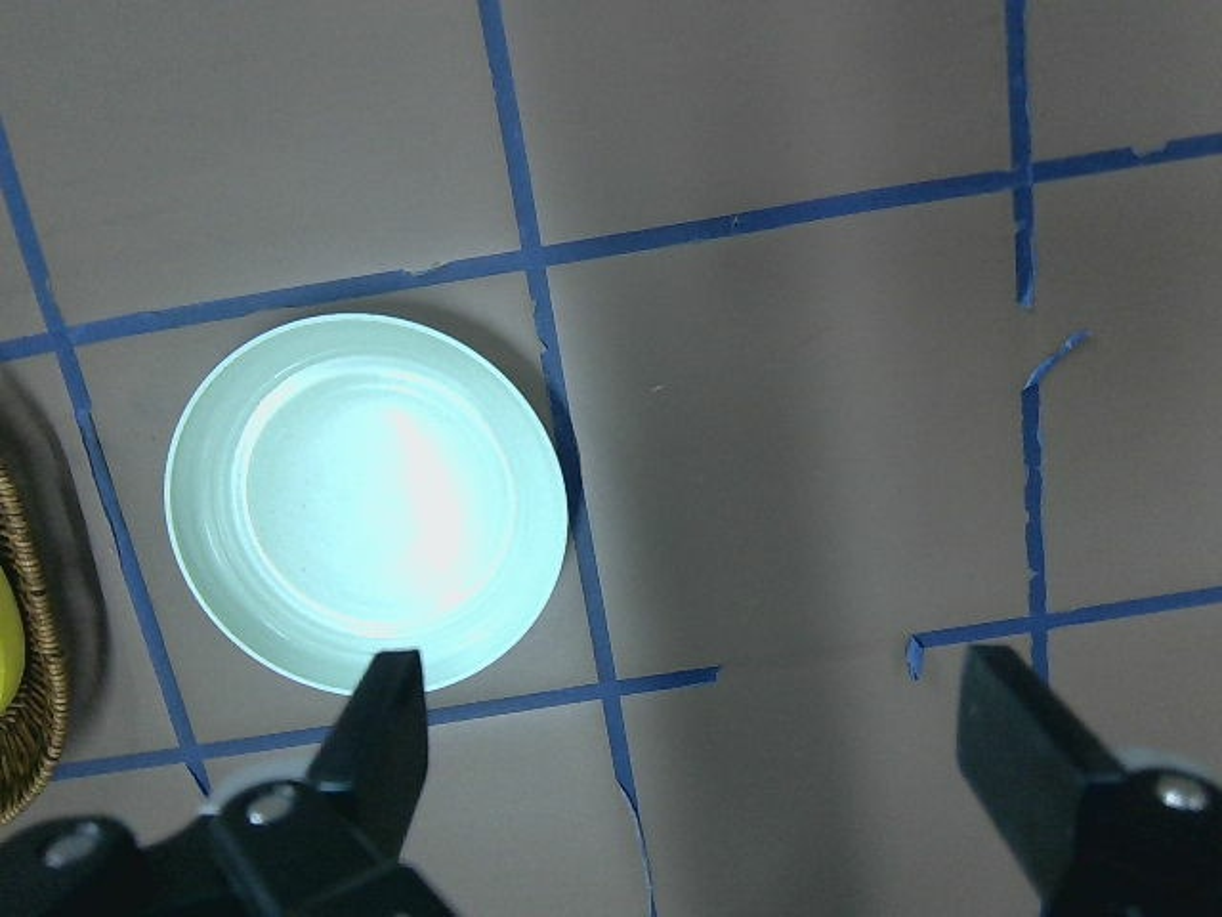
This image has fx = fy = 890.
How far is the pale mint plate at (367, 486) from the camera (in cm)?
43.7
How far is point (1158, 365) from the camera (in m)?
0.455
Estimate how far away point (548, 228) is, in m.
0.430
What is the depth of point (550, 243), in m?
0.432
